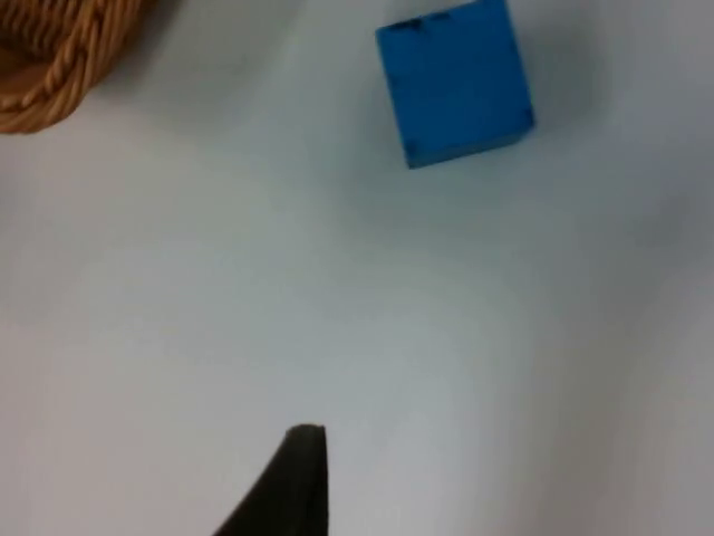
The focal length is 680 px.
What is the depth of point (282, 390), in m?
0.32
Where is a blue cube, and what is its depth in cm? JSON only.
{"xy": [454, 82], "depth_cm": 25.2}
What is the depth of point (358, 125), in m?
0.30
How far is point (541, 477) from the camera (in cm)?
30.5
